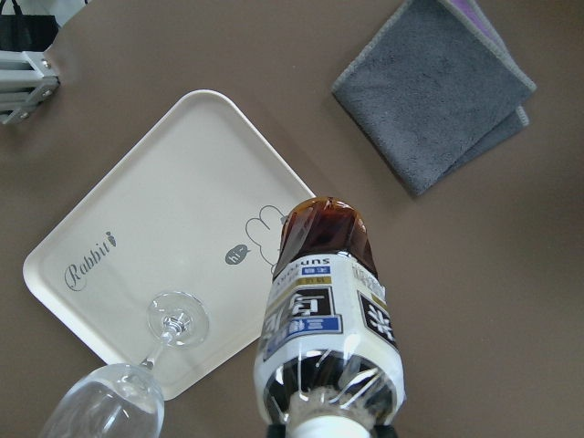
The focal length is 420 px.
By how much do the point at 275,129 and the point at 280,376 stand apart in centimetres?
26.9

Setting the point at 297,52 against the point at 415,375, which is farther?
the point at 415,375

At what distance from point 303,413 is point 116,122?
34.8 cm

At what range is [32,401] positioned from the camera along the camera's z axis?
0.53 metres

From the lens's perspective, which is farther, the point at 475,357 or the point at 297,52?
the point at 475,357

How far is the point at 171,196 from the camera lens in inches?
16.61

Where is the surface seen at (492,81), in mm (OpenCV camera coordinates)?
(164, -112, 347)

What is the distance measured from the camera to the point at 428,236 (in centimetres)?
40.2

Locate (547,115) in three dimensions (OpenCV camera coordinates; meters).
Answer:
(0.216, -0.087, 0.357)

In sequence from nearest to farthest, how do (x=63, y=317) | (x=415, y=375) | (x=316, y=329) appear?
(x=316, y=329)
(x=415, y=375)
(x=63, y=317)

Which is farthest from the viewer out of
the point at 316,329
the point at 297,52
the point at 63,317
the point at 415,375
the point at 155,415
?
the point at 63,317

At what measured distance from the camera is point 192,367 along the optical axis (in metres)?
0.48

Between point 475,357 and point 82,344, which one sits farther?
point 82,344

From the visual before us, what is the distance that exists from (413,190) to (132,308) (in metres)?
0.33

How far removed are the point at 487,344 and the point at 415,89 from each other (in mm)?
265

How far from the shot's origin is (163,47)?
379 millimetres

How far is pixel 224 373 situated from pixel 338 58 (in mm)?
354

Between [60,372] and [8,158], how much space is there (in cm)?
26.0

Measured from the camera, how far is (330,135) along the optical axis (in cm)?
38.5

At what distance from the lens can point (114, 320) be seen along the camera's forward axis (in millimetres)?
477

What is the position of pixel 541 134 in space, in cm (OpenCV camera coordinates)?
(21.3, -7.1, 36.2)

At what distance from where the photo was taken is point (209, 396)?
491mm

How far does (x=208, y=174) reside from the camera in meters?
0.41
